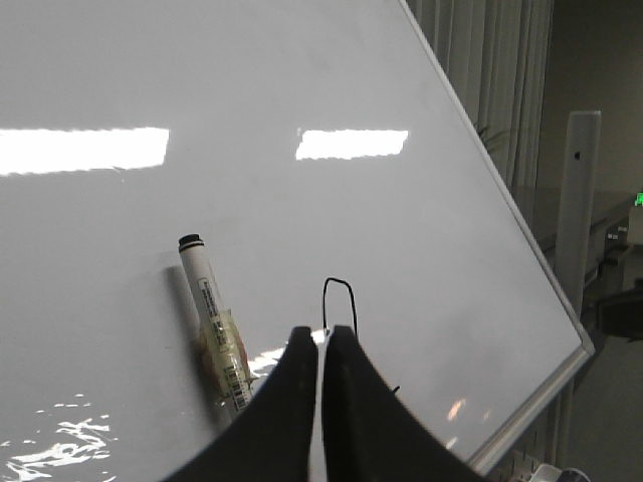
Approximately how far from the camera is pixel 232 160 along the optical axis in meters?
0.376

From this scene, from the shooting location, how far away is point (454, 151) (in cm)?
64.9

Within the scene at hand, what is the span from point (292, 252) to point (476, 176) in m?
0.380

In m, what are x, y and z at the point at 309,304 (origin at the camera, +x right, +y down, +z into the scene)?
(-0.009, 0.061, 0.358)

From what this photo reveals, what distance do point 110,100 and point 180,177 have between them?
0.216ft

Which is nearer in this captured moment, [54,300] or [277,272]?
[54,300]

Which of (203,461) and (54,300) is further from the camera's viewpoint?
(54,300)

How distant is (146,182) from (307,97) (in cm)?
20.9

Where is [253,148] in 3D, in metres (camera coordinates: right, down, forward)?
(-0.055, -0.058, 0.397)

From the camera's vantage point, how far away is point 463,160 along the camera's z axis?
65.7cm

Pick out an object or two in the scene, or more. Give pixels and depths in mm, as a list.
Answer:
- pale post (578,211): 653 mm

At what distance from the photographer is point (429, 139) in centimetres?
61.3

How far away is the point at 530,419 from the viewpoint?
0.480m

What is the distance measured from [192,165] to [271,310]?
11.6 centimetres

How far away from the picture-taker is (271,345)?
32.0 centimetres

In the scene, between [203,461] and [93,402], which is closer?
[203,461]

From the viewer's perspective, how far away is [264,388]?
0.084 meters

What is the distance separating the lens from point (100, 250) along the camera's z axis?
0.911 ft
